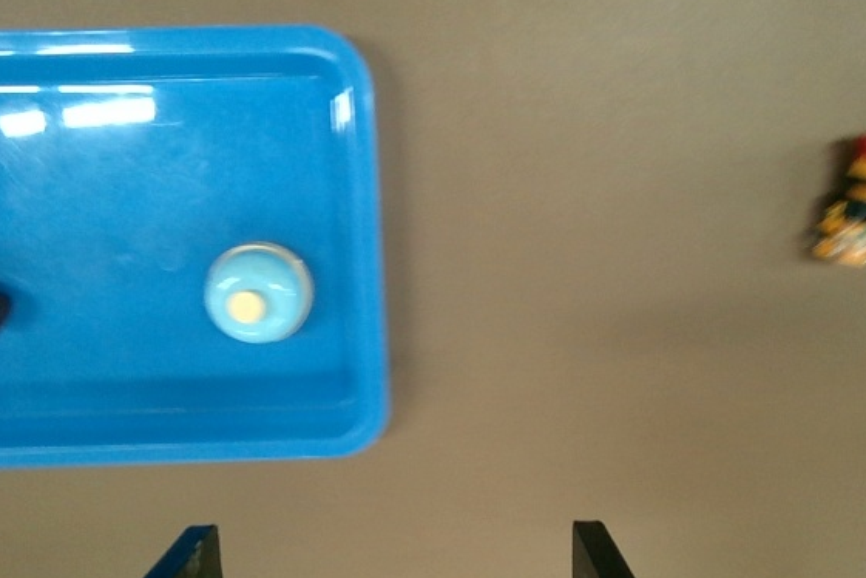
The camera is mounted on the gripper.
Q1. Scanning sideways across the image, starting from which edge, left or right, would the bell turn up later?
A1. right

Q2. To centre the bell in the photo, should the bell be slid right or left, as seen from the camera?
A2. right

